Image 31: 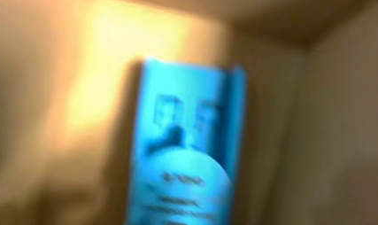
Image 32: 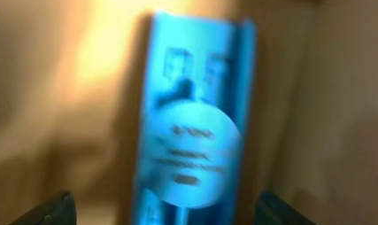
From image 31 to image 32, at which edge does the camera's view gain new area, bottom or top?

bottom

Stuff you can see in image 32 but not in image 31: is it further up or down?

down

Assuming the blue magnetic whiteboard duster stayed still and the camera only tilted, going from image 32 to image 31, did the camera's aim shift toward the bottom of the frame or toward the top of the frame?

toward the top of the frame

